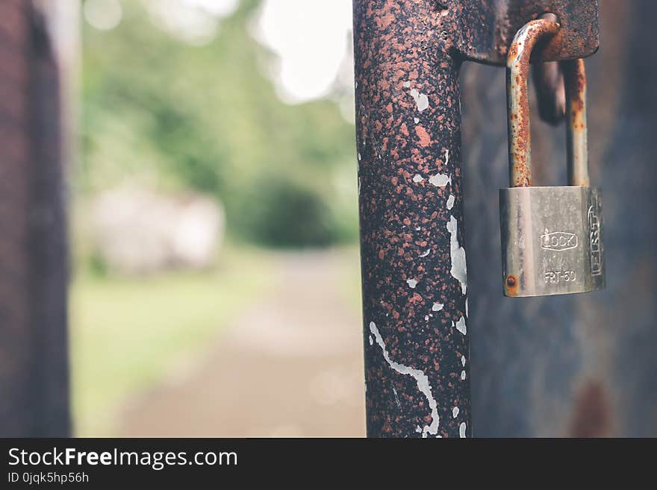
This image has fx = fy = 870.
> Pixel <549, 171> and the rusty shackle seen at <522, 107>: which of them is farther from the lens?
Pixel <549, 171>
> Can you tell how far pixel <652, 78> is from the camera?
Around 401 mm
> If I'm looking through this camera, how far away is pixel <373, 129>?
Around 310 mm
